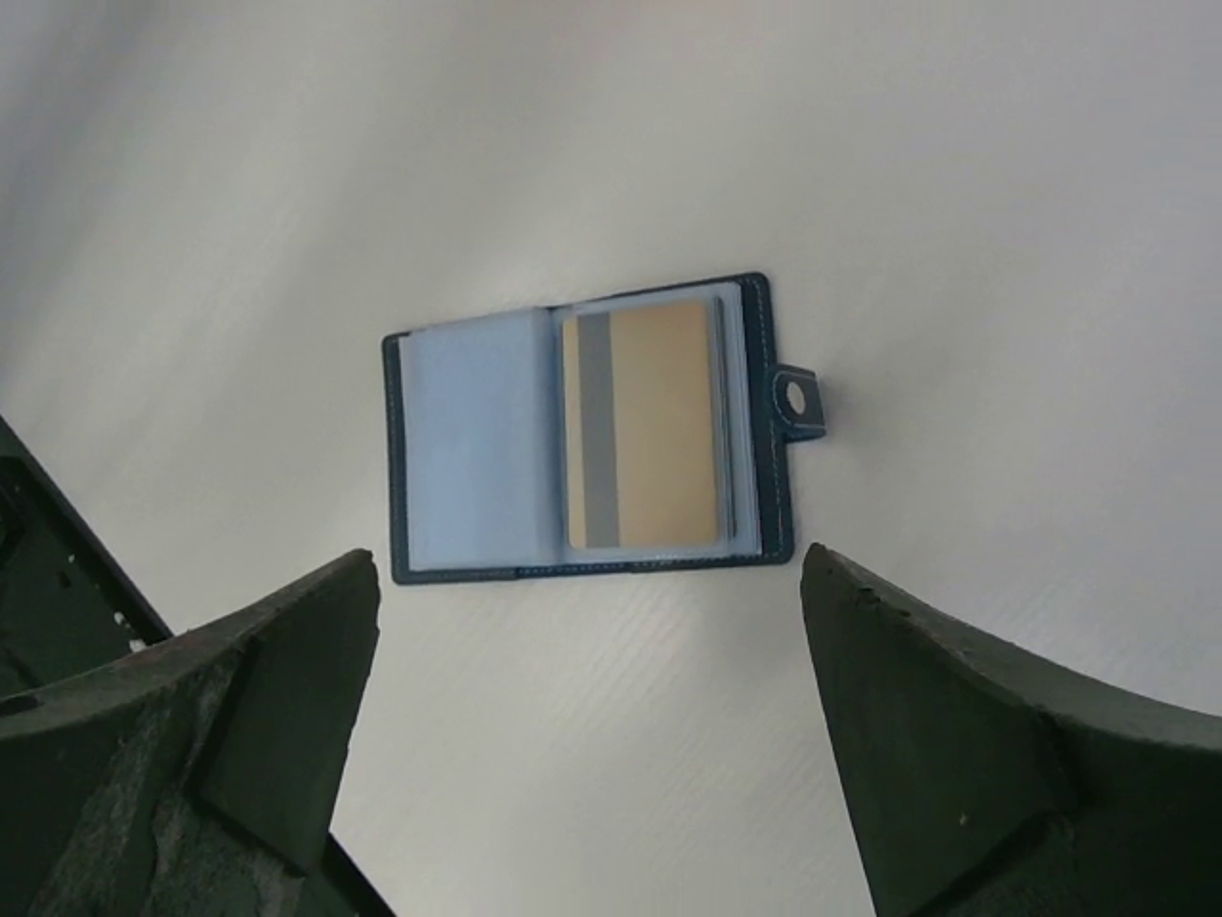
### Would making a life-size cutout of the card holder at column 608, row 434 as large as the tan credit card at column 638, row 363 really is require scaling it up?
no

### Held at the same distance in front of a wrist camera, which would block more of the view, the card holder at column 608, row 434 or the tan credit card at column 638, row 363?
the card holder

